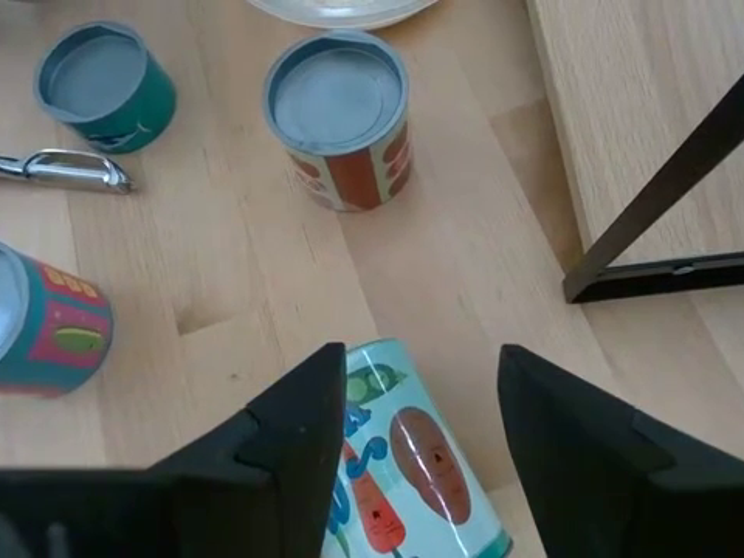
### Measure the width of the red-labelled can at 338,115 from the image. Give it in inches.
2.3 inches

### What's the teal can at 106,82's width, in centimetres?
7.1 centimetres

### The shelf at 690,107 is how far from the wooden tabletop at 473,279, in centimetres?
11.6 centimetres

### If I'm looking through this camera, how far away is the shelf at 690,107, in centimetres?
20.9 centimetres

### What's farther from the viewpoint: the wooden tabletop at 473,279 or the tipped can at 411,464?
The wooden tabletop

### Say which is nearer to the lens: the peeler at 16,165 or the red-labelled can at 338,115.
The red-labelled can

